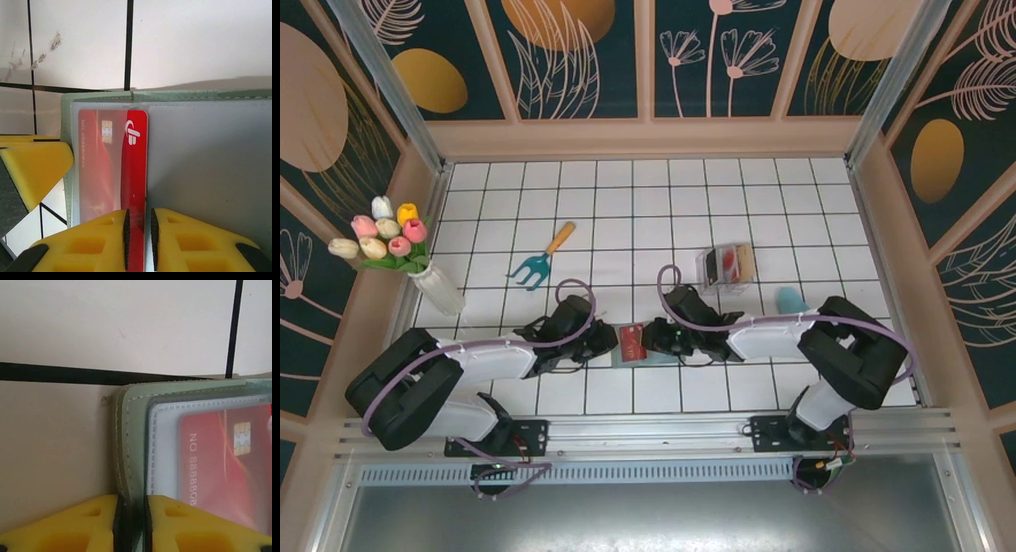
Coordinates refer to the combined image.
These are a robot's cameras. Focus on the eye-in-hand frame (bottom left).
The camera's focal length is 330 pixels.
lateral correction for the red credit card near x=223, y=456: Right by 2.9 cm
the red credit card near x=223, y=456 depth estimate: 10.6 cm
